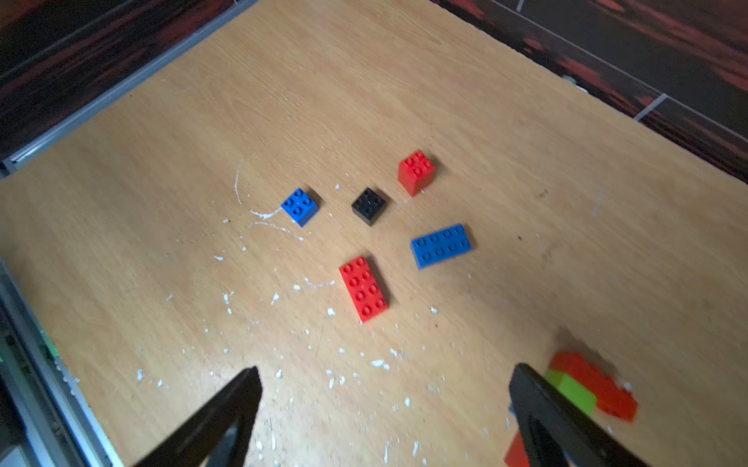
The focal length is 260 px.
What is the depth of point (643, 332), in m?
0.283
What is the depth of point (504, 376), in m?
0.274
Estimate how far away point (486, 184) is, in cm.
34.5
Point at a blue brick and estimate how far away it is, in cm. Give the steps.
Position in the image: (445, 244)
Endpoints: (414, 255), (466, 236)
Span in pixels = √((466 − 414)² + (255 − 236)²) = 55 px
Physical span ≈ 6.4 cm
Distance = focal length × physical span ÷ span in pixels = 260 × 6.4 ÷ 55 = 30.3 cm
